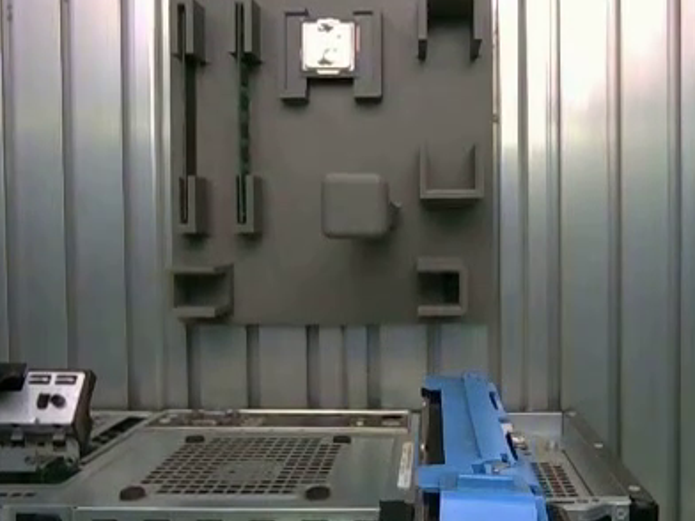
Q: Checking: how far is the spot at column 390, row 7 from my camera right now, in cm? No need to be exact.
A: Estimated at 45 centimetres.
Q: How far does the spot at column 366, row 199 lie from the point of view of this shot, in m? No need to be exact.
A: The spot at column 366, row 199 sits about 0.32 metres away.
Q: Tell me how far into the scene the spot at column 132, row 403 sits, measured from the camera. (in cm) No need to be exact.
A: I'd say 49 centimetres.
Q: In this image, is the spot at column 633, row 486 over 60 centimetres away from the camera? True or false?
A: False
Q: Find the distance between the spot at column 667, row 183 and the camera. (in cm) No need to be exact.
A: It's 44 centimetres away.
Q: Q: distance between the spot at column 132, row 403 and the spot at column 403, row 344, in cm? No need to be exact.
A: Roughly 19 centimetres in a straight line.
